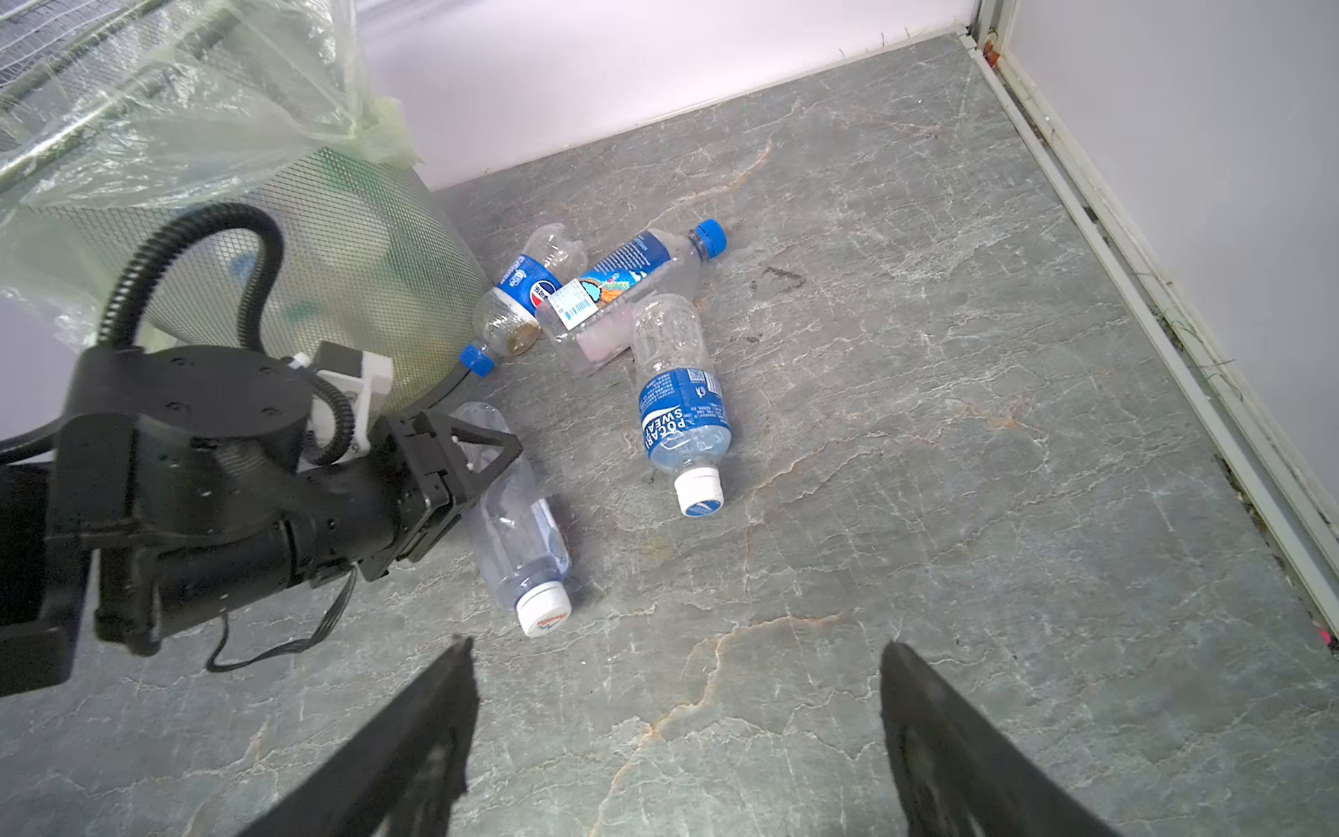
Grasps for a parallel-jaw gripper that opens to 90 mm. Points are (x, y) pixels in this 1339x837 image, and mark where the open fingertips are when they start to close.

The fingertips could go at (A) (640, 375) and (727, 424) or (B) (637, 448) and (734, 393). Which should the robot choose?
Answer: B

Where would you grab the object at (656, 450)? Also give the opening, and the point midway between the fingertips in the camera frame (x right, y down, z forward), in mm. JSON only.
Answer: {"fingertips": [[633, 418], [734, 386]], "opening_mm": 80, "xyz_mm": [5, 0, 357]}

